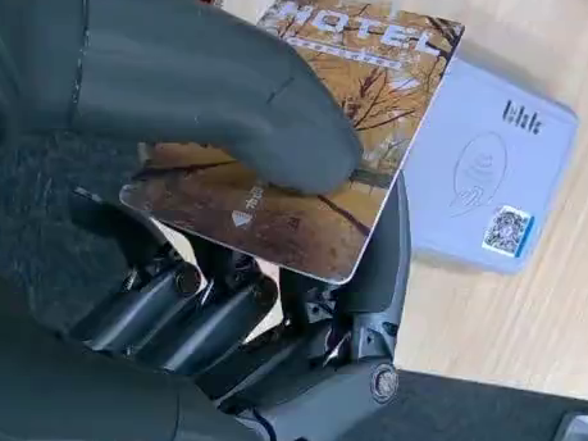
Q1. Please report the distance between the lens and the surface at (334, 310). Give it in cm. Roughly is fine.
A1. 13

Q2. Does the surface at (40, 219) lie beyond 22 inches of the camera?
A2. Yes

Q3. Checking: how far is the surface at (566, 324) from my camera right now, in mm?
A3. 320

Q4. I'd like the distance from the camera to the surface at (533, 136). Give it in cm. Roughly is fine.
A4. 25

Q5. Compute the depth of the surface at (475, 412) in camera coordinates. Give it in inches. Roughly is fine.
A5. 51

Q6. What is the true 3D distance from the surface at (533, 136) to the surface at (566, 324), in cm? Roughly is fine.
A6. 13

